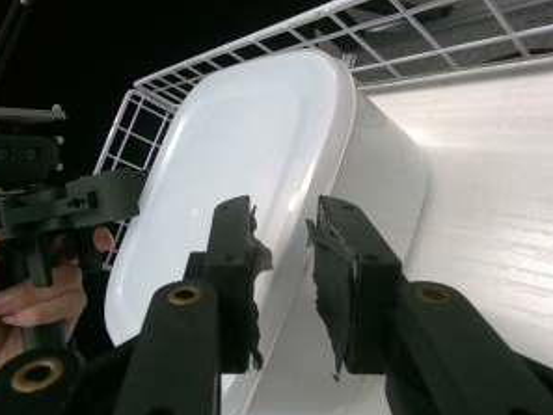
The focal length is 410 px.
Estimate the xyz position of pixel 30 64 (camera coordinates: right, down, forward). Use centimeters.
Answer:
(-61.7, -36.0, 97.2)

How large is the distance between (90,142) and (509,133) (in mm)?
1035

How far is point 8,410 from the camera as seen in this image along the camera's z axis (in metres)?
0.05

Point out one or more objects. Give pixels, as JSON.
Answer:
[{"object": "box", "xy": [248, 144]}]

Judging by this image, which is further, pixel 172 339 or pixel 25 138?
pixel 25 138

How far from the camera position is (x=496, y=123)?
1.137 feet

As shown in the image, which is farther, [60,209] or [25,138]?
[25,138]

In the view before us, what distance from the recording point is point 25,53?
3.150ft

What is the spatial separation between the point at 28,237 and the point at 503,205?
1.070 ft

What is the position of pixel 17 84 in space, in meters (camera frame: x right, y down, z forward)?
(-0.648, -0.308, 0.968)

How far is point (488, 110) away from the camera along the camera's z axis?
1.163 feet

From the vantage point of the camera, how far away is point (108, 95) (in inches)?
42.60

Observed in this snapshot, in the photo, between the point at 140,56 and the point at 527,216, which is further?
the point at 140,56

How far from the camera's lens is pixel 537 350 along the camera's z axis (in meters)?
0.27

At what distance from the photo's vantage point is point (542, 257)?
28.9cm

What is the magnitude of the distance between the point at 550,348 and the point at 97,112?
1.10 metres

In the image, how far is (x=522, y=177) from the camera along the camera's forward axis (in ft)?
1.04

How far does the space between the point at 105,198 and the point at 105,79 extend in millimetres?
1026
